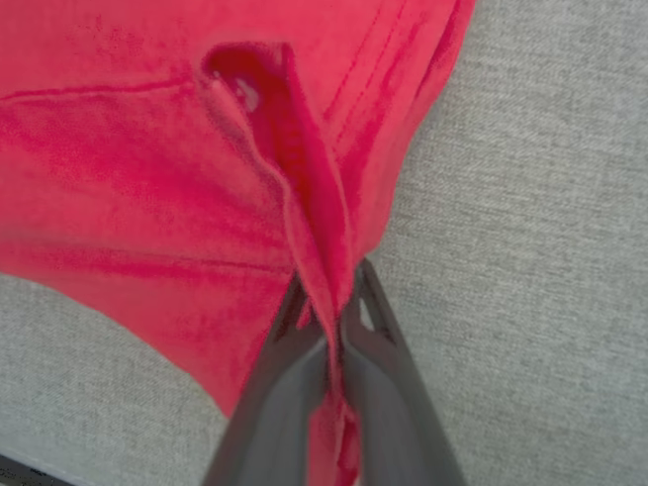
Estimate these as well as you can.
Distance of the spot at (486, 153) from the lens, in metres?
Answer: Its depth is about 0.132 m.
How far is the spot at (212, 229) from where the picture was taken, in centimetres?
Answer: Estimated at 14.4 cm.
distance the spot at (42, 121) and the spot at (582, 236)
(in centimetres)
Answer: Somewhere around 15.8 cm.
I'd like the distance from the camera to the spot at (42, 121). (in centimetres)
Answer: 14.3 cm, roughly.
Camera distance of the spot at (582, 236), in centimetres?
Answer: About 12.9 cm from the camera.
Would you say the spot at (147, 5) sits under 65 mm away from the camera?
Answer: No.
